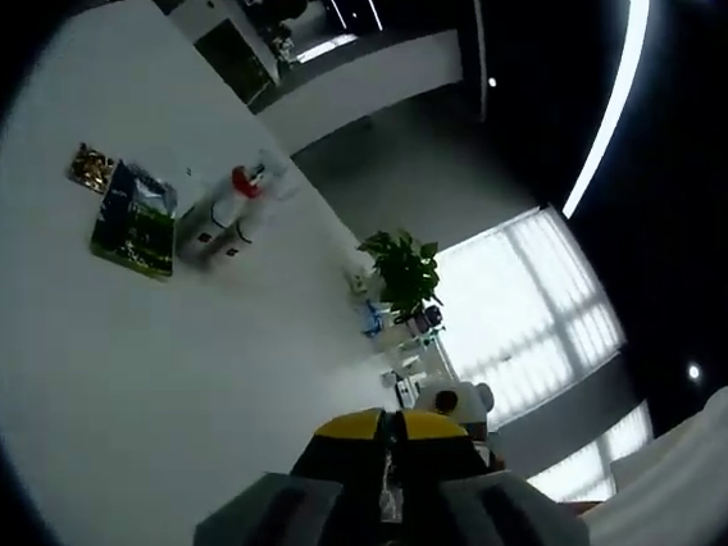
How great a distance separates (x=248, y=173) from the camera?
292 mm

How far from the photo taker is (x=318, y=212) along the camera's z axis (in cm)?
111.9

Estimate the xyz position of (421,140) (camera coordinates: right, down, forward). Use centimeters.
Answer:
(66.3, -162.7, 297.5)

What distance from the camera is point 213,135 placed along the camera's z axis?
0.50m

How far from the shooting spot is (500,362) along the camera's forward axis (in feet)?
6.76

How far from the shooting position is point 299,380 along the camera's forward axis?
1.413 ft

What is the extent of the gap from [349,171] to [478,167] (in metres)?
1.51

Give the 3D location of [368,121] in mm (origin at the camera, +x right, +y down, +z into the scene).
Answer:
(21, -2085, 3308)

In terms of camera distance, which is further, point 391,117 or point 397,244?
point 391,117

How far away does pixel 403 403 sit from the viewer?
35.09 inches

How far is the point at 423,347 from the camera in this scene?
3.949ft

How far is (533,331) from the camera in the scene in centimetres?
204.5

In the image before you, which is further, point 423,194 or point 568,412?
point 423,194

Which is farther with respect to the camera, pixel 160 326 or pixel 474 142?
pixel 474 142

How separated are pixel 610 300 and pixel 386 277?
2466 mm

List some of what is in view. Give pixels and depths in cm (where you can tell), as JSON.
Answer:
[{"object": "bottles", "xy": [222, 213], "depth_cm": 28.2}, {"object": "flat green packet", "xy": [133, 230]}, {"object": "red cap", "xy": [240, 181], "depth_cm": 28.8}, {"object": "small gold sachet", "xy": [91, 168]}, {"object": "white table", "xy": [158, 383]}, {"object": "potted plant", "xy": [401, 272], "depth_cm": 103.5}]

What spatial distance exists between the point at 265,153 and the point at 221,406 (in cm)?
30.0

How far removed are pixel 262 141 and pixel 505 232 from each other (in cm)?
236.5
